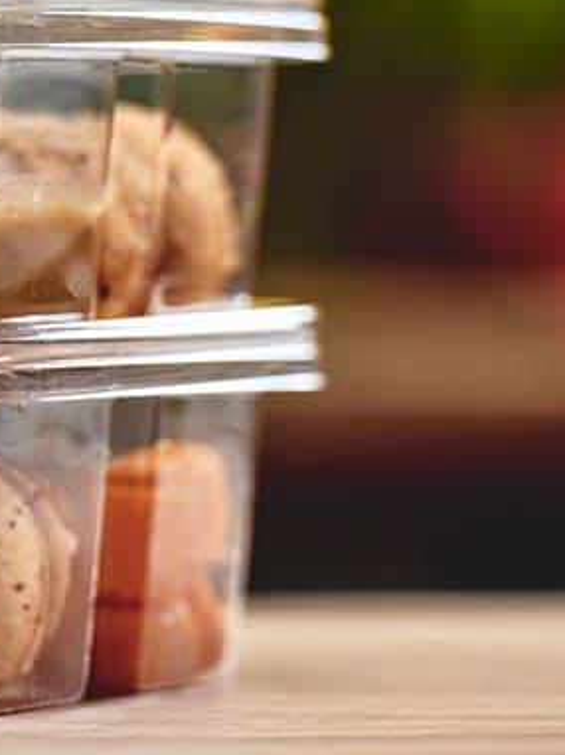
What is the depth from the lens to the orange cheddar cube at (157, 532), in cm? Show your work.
Opposite edges: (163, 439), (163, 600)
Actual size parallel to the image plane ≈ 2.5 cm
Apparent size = 600 - 439 = 161 px
Focal length ≈ 3830 px
Depth = focal length * actual size / apparent size = 3830 * 2.5 / 161 = 59.5 cm
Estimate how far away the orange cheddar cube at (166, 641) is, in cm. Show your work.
Opposite edges: (91, 654), (227, 629)
Actual size parallel to the image plane ≈ 2.1 cm
Apparent size = sqrt((227 - 91)^2 + (654 - 629)^2) = 138 px
Depth = focal length * actual size / apparent size = 3830 * 2.1 / 138 = 58.3 cm
